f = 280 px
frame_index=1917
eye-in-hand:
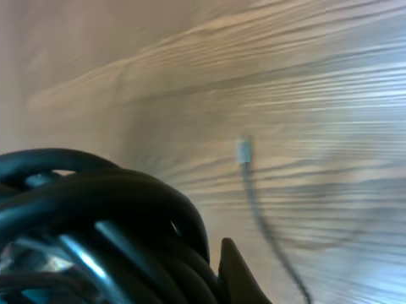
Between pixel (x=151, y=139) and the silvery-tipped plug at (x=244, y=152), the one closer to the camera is the silvery-tipped plug at (x=244, y=152).
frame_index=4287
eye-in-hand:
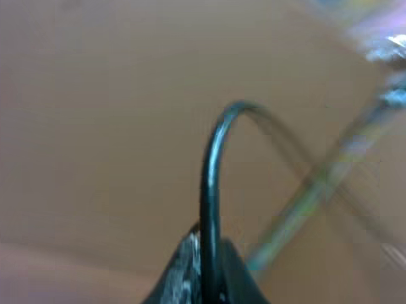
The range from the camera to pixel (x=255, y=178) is 0.659 meters.
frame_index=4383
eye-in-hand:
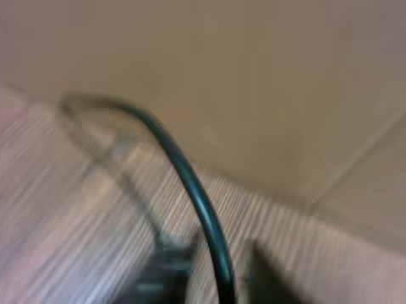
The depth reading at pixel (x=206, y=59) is 0.169 meters.
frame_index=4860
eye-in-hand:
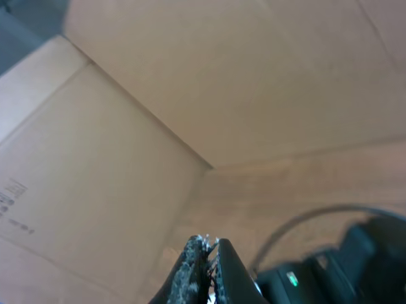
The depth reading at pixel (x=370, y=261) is 0.237 meters.
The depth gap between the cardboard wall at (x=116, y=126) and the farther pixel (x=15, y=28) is 1.533 meters.
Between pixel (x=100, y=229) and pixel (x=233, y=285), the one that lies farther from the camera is pixel (x=100, y=229).
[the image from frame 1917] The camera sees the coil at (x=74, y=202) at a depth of 0.065 meters.
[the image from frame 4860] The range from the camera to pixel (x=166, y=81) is 0.873 meters.
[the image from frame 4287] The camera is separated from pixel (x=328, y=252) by 0.625 meters.
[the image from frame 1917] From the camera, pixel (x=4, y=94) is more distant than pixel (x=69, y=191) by 0.719 meters.
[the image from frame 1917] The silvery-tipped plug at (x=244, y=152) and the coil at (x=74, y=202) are 0.254 meters apart.
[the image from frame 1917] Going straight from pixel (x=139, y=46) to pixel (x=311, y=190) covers 0.329 meters.
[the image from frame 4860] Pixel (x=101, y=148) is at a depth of 1.035 meters.
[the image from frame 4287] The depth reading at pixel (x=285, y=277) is 0.705 meters.
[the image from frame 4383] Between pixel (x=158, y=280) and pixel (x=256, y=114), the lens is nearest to pixel (x=158, y=280).
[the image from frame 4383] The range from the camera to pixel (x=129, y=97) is 0.240 meters.
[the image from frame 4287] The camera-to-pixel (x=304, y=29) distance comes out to 0.521 meters.
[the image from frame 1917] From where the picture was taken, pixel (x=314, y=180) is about 0.255 meters away.
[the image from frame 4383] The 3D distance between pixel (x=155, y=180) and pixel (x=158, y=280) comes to 0.233 meters.
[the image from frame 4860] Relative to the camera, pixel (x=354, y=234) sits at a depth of 0.256 meters.
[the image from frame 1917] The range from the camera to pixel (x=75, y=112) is 0.597 meters.
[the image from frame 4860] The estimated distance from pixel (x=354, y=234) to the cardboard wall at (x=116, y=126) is 0.963 meters.
